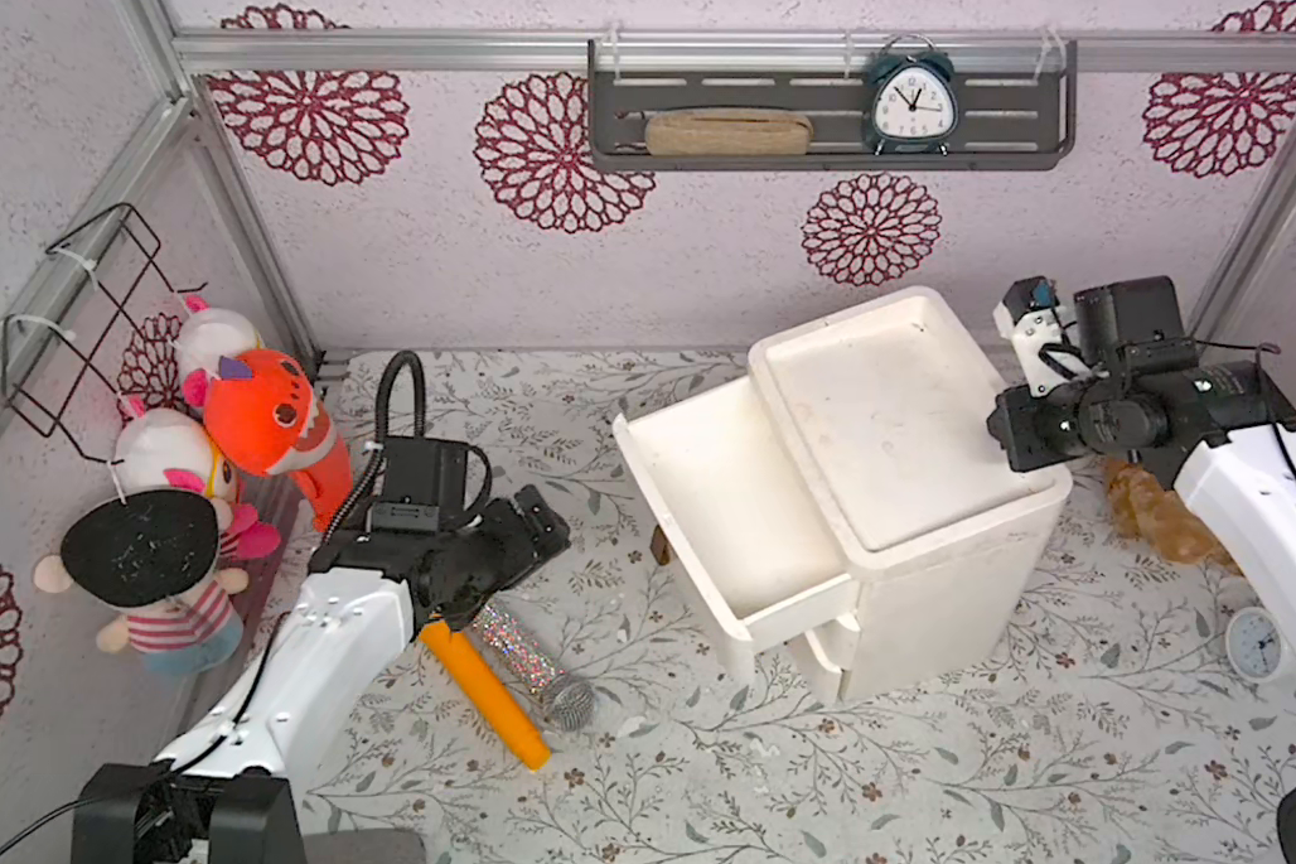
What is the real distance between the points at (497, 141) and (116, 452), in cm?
49.8
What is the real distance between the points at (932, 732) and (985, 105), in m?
0.626
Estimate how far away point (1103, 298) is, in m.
0.643
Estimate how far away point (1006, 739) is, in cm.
91.1
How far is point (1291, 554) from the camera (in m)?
0.502
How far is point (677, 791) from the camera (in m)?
0.876
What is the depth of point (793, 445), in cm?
83.0
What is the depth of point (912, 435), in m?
0.835
